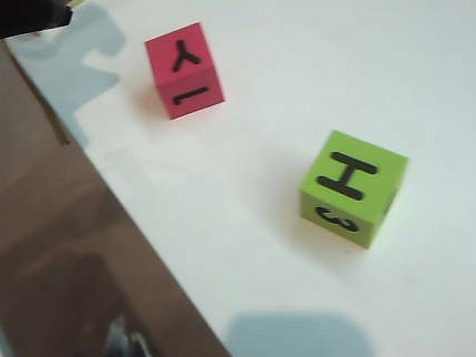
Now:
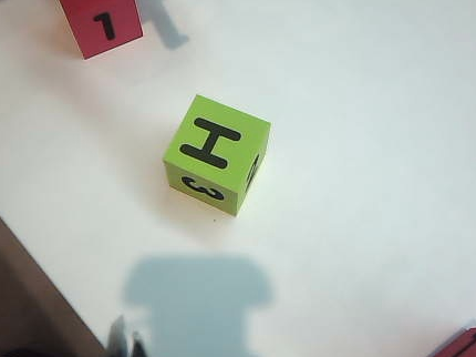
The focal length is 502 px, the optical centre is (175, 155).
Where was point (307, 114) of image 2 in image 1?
[444, 153]
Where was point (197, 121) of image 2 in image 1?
[334, 154]
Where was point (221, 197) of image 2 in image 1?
[355, 229]
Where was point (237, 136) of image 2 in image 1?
[374, 170]
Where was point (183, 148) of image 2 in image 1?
[319, 179]
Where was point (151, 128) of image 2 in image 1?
[283, 161]
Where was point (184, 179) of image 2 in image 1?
[318, 209]
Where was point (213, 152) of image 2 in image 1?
[348, 184]
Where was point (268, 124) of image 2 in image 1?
[406, 159]
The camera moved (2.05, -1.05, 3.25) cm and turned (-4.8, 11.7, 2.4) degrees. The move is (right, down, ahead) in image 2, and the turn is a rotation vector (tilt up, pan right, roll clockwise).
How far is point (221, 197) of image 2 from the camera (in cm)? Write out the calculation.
In image 1: (355, 229)
Lens distortion: small
With the camera's turn undone = (355, 229) rotated by (4.8, -11.7, -2.4) degrees = (247, 179)
Parallax in x = 247 − 221 = 26 px
Pixels from centre = 247 − 175 = 72 px
Depth = (focal length × move right − pixels from centre × move ahead) / parallax = (502 × 2.05 − 72 × 3.25) / 26 = (1029.1 − 234) / 26 = 795.1 / 26 = 30.6 cm
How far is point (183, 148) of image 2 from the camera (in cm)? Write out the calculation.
In image 1: (319, 179)
Lens distortion: small
With the camera's turn undone = (319, 179) rotated by (4.8, -11.7, -2.4) degrees = (213, 133)
Parallax in x = 213 − 183 = 30 px
Pixels from centre = 213 − 175 = 38 px
Depth = (focal length × move right − pixels from centre × move ahead) / parallax = (502 × 2.05 − 38 × 3.25) / 30 = (1029.1 − 123.5) / 30 = 905.6 / 30 = 30.2 cm
